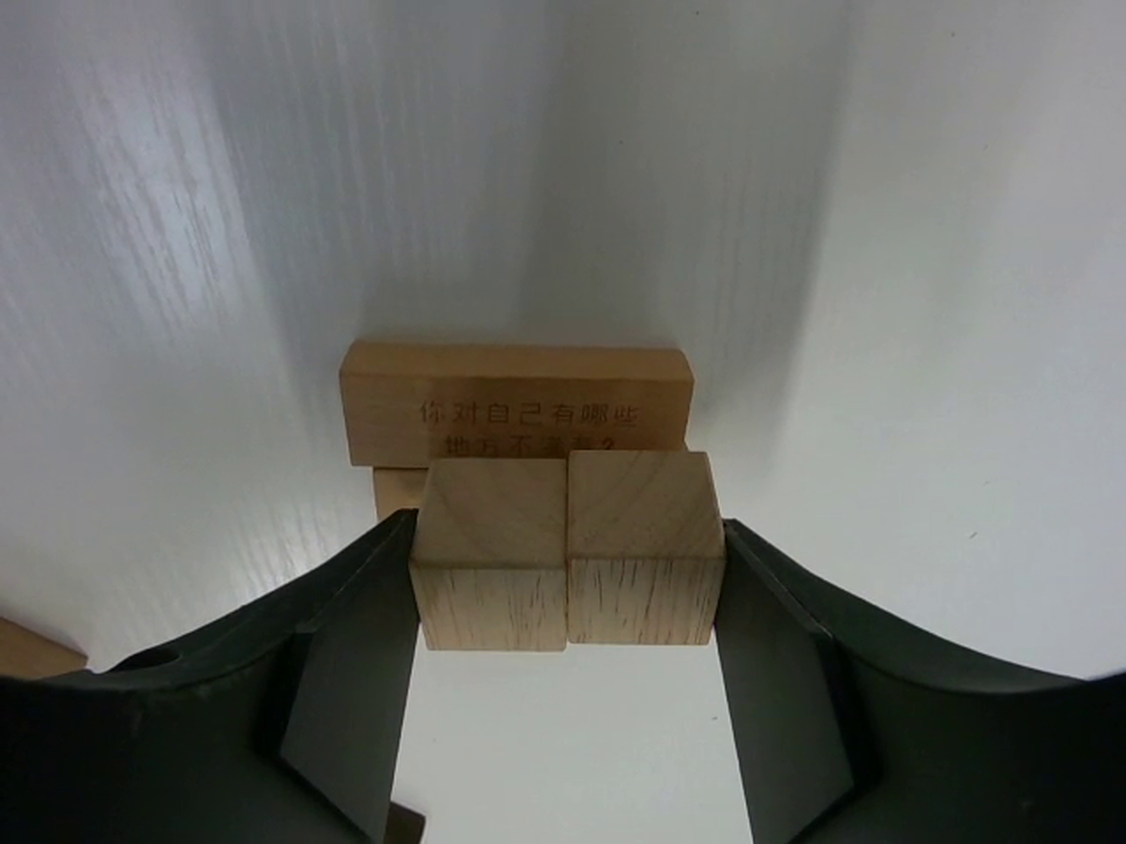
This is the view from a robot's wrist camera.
Q: Can I get the width of the tan cube @ (x=643, y=510)? In cm, please. Round it.
A: 3cm.
Q: how far away is the tan cube @ (x=643, y=510) from the camera in this shot
In cm, please. Round it.
A: 14cm.
